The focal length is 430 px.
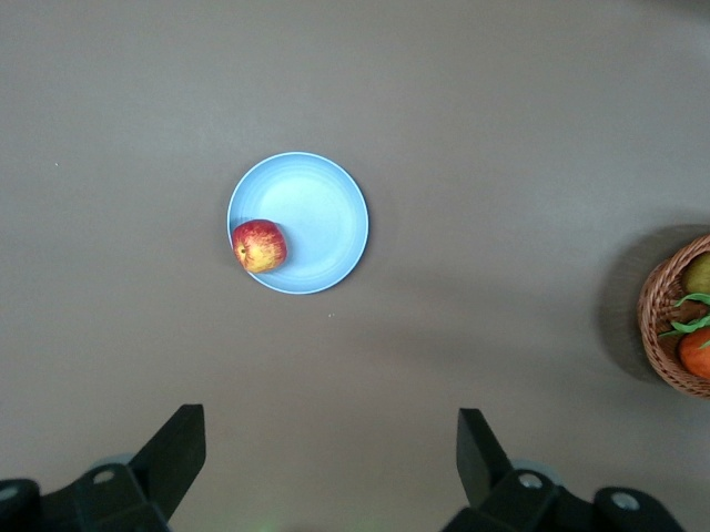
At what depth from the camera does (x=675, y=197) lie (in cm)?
61.1

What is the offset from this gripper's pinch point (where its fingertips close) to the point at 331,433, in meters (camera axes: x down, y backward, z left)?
(0.192, -0.503, 0.032)

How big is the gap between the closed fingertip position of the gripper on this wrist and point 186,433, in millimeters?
53

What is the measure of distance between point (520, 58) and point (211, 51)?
428mm

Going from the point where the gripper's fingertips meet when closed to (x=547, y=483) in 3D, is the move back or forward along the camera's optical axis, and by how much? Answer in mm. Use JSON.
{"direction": "back", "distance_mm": 60}

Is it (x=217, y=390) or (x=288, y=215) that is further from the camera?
(x=217, y=390)

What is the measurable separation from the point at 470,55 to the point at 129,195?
0.523 metres

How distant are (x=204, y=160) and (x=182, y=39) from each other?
0.166 m

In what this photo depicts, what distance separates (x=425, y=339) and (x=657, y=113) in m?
0.456

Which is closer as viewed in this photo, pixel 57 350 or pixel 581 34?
pixel 581 34

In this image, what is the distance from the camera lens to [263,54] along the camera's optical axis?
59.1 centimetres

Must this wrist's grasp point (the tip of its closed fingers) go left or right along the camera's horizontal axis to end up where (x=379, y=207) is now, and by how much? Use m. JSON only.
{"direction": "right", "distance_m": 0.041}

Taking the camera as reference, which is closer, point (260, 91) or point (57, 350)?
point (260, 91)

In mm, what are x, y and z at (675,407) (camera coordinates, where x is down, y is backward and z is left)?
(210, -653, -485)

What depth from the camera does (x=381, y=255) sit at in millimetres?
628

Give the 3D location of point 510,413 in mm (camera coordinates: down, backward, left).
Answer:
(221, -658, -234)

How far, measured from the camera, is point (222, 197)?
61.9cm

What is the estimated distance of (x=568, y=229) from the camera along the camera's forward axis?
619 millimetres

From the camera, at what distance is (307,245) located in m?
0.621

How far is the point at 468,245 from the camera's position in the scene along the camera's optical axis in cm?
62.4

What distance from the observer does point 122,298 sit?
0.641m

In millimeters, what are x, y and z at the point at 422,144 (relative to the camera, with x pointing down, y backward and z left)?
(-178, -605, -90)

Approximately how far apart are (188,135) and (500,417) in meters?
0.624

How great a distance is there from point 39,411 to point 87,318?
0.570 ft

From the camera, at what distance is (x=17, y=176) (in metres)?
0.618
